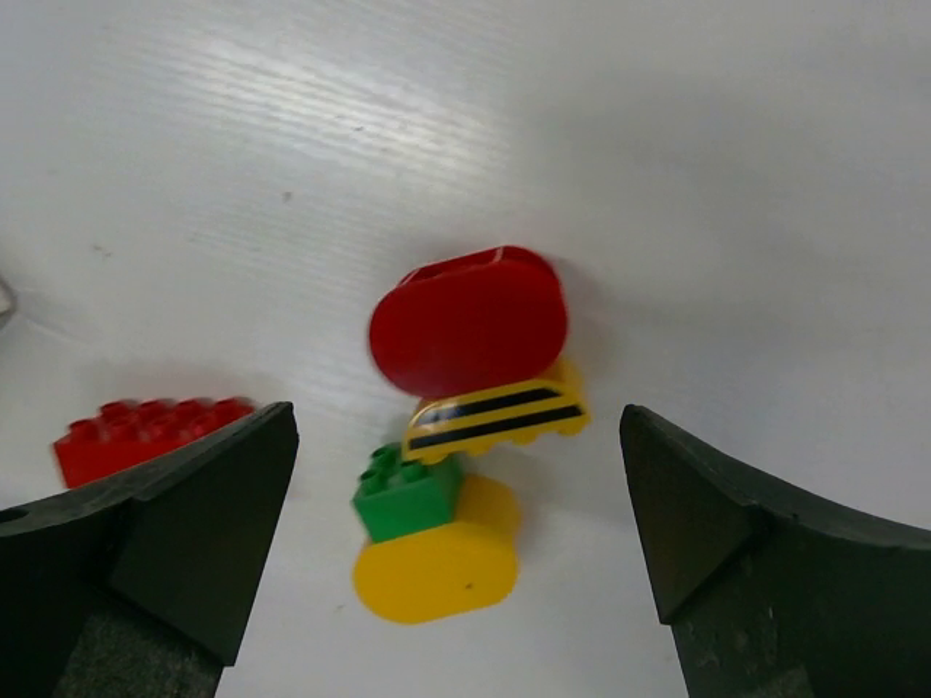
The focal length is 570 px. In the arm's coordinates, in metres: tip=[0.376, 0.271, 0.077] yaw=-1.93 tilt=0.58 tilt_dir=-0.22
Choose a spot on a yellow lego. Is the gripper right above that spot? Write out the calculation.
Yellow lego: at (470, 422)
Spot straight below the gripper: (469, 376)
Error right in the picture ≈ 0.000 m
Error up in the picture ≈ -0.016 m
Picture right, in the arm's axes = (cos(yaw), sin(yaw)) = (cos(-1.93), sin(-1.93)) = (-0.352, -0.936)
Picture up, in the arm's axes = (-sin(yaw), cos(yaw)) = (0.936, -0.352)
Move = error right × picture right + error up × picture up = 0.000 × (-0.352, -0.936) + (-0.016) × (0.936, -0.352) = (-0.015, 0.006) m
New position = tip + move = (0.376, 0.271) + (-0.015, 0.006) = (0.361, 0.277) m
Length of the move = √((-0.015)² + 0.006²) = 0.016 m
Lined up (within 0.02 m)? 0.016 < 0.02, so yes
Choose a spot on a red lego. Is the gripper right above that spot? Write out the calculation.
Red lego: at (131, 432)
Spot straight below the gripper: (469, 376)
Error right in the picture ≈ -0.123 m
Error up in the picture ≈ -0.028 m
Picture right, in the arm's axes = (cos(yaw), sin(yaw)) = (cos(-1.93), sin(-1.93)) = (-0.352, -0.936)
Picture up, in the arm's axes = (-sin(yaw), cos(yaw)) = (0.936, -0.352)
Move = error right × picture right + error up × picture up = -0.123 × (-0.352, -0.936) + (-0.028) × (0.936, -0.352) = (0.017, 0.125) m
New position = tip + move = (0.376, 0.271) + (0.017, 0.125) = (0.393, 0.396) m
Length of the move = √(0.017² + 0.125²) = 0.126 m
Lined up (within 0.02 m)? 0.126 ≥ 0.02, so no
